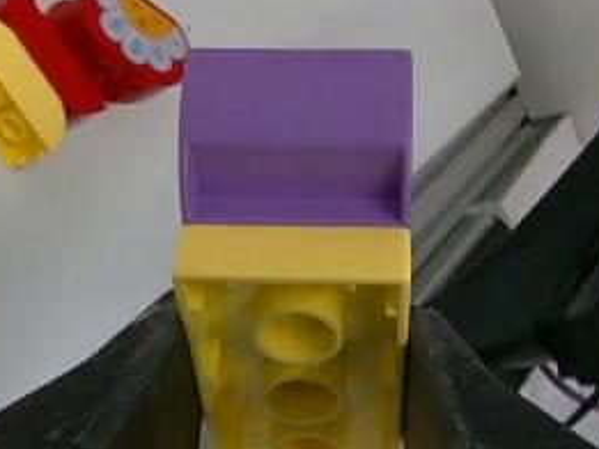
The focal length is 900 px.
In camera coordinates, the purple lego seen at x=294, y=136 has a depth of 121 millimeters.
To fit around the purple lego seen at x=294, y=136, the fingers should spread 31 millimeters.
